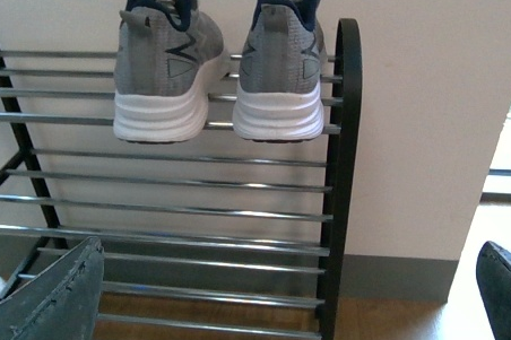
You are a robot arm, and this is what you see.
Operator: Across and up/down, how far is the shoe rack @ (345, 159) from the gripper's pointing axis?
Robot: 8.1 cm to the right; 15.8 cm down
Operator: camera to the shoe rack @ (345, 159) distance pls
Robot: 44.2 cm
